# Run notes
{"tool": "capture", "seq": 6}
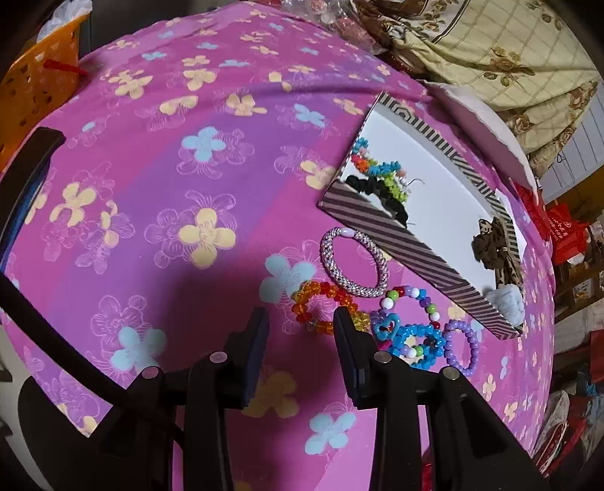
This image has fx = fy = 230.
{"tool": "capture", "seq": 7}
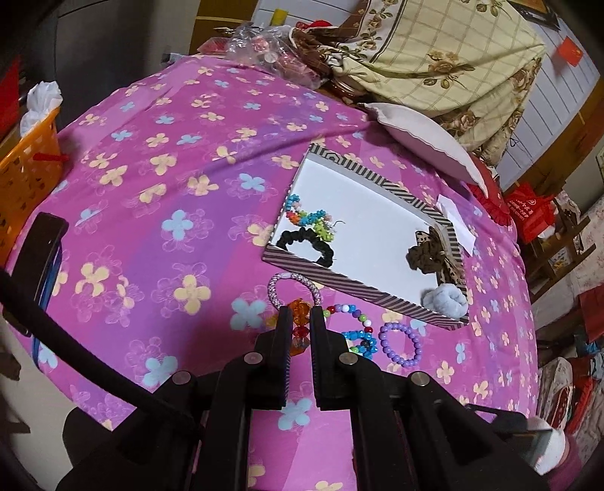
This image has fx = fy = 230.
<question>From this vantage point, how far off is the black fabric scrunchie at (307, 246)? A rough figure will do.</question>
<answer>0.30m from the camera.</answer>
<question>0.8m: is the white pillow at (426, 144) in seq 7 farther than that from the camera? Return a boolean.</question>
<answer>false</answer>
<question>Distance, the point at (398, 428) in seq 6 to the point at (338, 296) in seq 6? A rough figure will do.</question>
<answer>approx 0.12m</answer>
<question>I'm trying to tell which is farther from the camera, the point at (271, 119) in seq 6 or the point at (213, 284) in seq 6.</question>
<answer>The point at (271, 119) in seq 6, it's more distant.</answer>
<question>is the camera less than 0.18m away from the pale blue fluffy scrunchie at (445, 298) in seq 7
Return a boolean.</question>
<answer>false</answer>
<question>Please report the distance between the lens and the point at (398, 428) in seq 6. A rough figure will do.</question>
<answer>Looks like 0.04m.</answer>
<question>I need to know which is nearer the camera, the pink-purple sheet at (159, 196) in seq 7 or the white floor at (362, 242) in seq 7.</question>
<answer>Going with the pink-purple sheet.</answer>
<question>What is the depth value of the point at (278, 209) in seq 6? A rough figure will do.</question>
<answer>Close to 0.17m.</answer>
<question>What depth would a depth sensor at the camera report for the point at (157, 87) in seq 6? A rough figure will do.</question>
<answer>The depth is 0.17m.</answer>
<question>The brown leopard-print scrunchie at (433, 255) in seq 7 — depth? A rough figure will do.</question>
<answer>0.36m, roughly.</answer>
